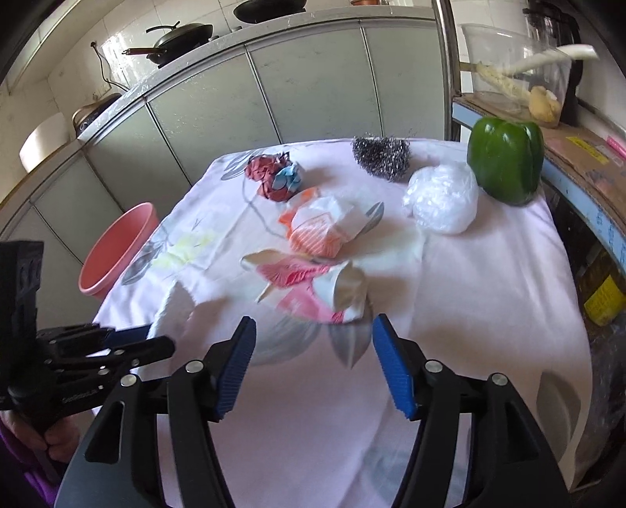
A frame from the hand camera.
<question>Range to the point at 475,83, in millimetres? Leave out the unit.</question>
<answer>300</answer>
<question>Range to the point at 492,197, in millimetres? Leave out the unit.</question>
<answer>197</answer>
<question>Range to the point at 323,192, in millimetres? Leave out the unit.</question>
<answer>265</answer>
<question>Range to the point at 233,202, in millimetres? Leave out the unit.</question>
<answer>305</answer>
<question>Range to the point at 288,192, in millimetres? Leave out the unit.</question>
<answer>265</answer>
